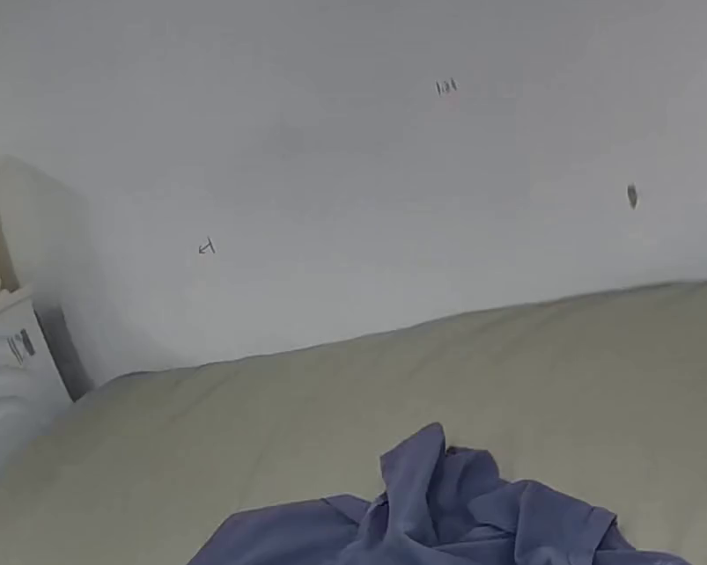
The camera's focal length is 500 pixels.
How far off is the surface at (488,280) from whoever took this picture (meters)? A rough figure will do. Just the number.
1.05
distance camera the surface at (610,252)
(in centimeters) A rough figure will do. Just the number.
95
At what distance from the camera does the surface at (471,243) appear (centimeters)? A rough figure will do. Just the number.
104
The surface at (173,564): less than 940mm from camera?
yes
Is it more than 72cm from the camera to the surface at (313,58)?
yes
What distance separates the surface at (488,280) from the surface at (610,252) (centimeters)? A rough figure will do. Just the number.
27
